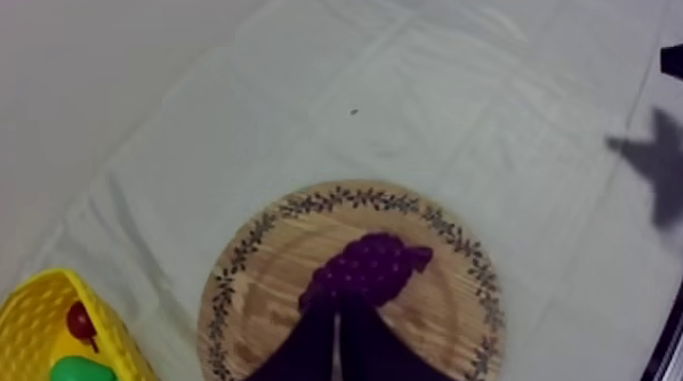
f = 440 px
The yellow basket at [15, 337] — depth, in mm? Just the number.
411

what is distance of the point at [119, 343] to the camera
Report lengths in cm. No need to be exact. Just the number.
37

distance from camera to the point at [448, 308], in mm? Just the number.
449

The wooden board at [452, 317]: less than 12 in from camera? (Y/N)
N

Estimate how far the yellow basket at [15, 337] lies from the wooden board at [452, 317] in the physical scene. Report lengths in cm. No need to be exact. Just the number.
52

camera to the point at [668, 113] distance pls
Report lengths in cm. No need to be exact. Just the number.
47

